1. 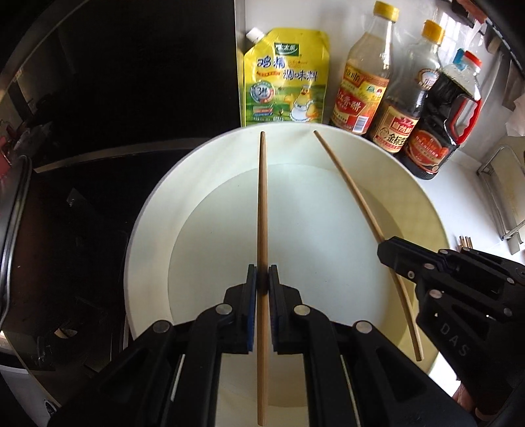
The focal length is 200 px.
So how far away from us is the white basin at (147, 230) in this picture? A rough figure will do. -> Around 15 cm
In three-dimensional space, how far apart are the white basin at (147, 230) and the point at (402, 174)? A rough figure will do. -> Around 26 cm
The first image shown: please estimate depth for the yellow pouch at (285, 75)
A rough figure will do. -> Around 24 cm
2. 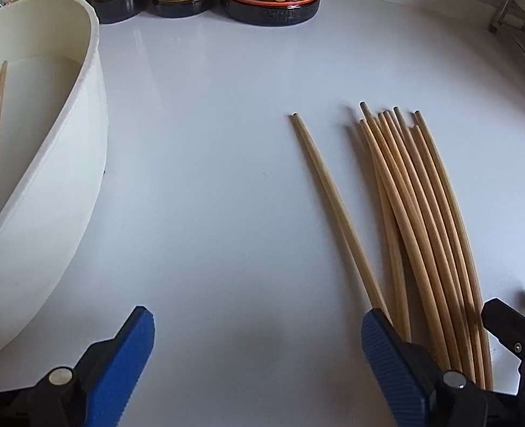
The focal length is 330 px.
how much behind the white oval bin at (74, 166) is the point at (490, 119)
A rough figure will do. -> Around 12 cm
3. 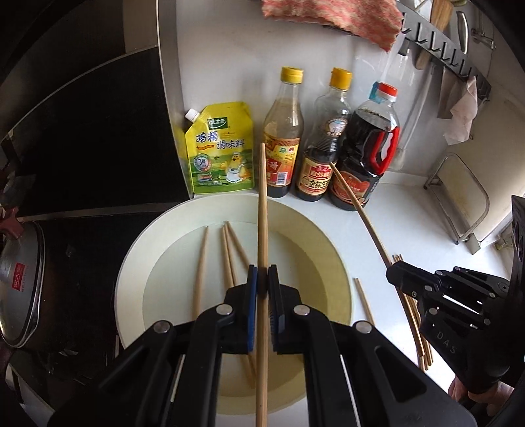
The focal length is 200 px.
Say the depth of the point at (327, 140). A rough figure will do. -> Around 30 cm
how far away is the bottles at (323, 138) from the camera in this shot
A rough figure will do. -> Around 30 cm
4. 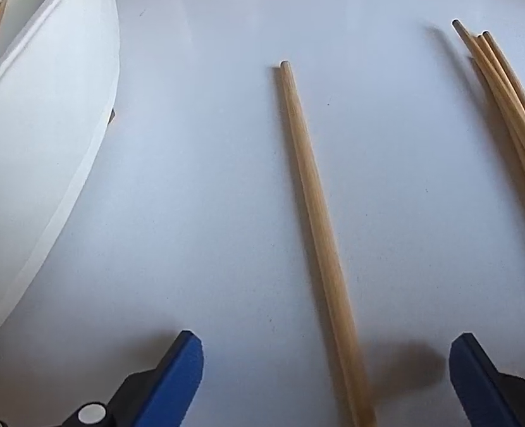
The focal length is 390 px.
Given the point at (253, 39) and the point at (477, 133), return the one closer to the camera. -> The point at (477, 133)
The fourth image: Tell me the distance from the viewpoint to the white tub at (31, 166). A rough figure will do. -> Around 10 cm
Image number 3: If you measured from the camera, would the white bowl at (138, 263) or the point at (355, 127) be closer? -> The white bowl at (138, 263)
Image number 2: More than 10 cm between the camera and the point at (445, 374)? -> No
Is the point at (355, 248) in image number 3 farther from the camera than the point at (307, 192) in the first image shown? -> Yes
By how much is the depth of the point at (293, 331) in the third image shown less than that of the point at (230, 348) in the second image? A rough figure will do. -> 8 cm
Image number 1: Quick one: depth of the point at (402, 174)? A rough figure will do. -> Around 18 cm
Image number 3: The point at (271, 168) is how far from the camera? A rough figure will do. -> Around 34 cm
